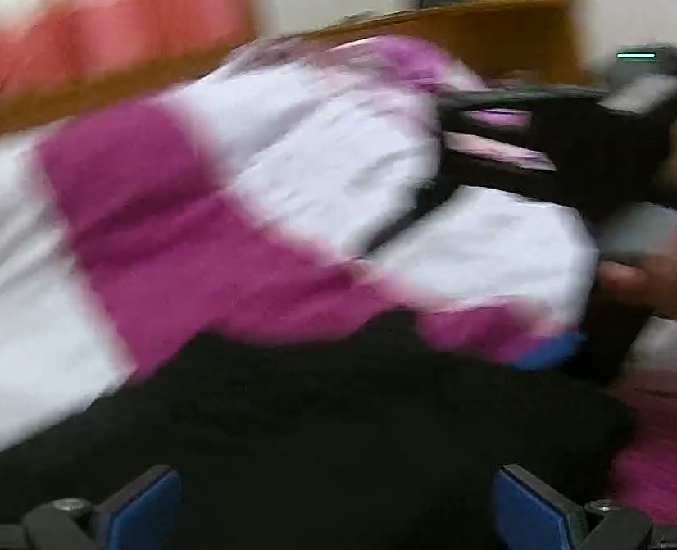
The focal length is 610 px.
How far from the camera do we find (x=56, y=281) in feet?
1.739

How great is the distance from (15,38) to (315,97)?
2122 mm

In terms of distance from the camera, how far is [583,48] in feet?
6.760

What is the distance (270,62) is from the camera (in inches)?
41.85

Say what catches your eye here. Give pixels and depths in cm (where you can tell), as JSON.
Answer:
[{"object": "wooden cabinet", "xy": [507, 26], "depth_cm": 216.4}, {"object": "black garment", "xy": [328, 428]}]

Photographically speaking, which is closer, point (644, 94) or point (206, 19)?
point (644, 94)

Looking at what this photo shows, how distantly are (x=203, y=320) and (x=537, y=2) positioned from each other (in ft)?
6.746

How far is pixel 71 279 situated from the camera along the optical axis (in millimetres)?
532

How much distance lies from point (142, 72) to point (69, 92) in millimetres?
302

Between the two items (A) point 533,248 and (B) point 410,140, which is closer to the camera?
(A) point 533,248

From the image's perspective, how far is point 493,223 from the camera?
495mm

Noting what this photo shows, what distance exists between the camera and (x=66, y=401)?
0.351 m

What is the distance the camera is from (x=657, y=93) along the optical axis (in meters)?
0.229

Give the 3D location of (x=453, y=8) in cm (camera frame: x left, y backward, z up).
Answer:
(-43.5, -215.2, 102.4)

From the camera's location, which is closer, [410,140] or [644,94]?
[644,94]

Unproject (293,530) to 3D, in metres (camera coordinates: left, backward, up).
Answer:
(0.017, -0.209, -0.093)

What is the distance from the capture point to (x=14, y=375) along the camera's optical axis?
0.383 m

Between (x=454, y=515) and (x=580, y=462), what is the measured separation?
61 millimetres
